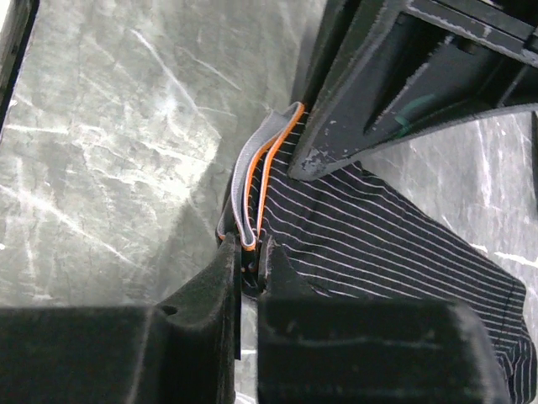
Input: Which direction, right or left, would a camera pan that heads toward the striped underwear at (368, 248)?
Output: right
Input: Suppose a robot drags the striped underwear at (368, 248) a little to the right. Relative to the image, is that away from the centre or toward the centre?
Output: away from the centre
